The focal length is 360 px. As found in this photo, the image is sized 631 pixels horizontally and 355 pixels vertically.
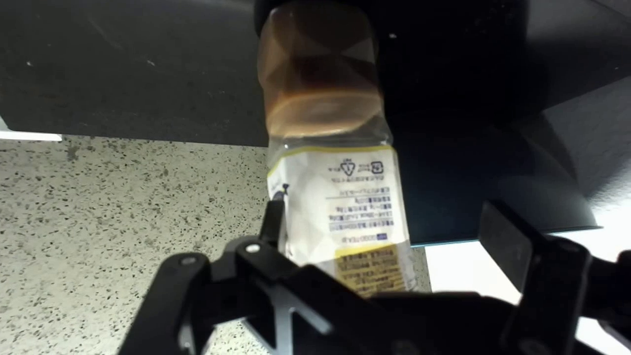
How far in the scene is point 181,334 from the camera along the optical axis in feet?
0.268

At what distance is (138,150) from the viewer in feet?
1.338

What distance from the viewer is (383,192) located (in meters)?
0.161

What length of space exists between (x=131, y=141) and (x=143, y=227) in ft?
0.320

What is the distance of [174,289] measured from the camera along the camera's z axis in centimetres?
9.5

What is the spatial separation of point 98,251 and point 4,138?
140 millimetres

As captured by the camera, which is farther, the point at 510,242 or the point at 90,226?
the point at 90,226

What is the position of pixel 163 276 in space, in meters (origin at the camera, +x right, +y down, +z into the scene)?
(-0.043, 0.027, 0.100)

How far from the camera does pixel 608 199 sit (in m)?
0.372

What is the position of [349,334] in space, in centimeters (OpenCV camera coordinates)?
(0.6, 3.2, 7.3)

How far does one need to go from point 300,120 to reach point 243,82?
0.379 ft

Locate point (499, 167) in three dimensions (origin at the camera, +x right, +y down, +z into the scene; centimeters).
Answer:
(13.9, -0.8, 27.7)

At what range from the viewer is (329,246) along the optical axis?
151mm

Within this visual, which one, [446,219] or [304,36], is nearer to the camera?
[304,36]

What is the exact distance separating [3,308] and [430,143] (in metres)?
0.397

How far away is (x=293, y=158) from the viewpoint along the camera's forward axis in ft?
0.519

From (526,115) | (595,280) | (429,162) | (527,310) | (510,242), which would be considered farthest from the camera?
(526,115)

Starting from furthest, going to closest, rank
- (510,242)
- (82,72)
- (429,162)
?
(429,162) > (82,72) > (510,242)

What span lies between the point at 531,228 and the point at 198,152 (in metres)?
0.385

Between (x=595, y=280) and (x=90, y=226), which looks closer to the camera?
(x=595, y=280)

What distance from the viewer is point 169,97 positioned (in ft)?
0.881

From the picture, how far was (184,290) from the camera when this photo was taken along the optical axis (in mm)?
94

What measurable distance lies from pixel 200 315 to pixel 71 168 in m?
0.347
